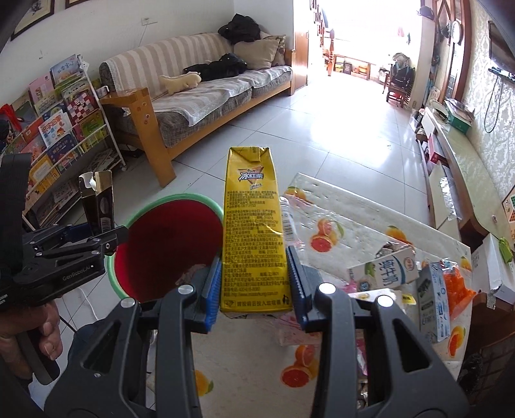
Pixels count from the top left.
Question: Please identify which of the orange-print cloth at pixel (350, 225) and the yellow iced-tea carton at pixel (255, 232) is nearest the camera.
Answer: The yellow iced-tea carton.

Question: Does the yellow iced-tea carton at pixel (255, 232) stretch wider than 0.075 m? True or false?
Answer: False.

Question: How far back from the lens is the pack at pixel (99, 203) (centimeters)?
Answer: 14.9 cm.

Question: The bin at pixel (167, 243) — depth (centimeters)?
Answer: 43.9 cm.

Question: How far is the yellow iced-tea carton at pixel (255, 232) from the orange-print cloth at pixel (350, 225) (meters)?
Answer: 0.311 m.

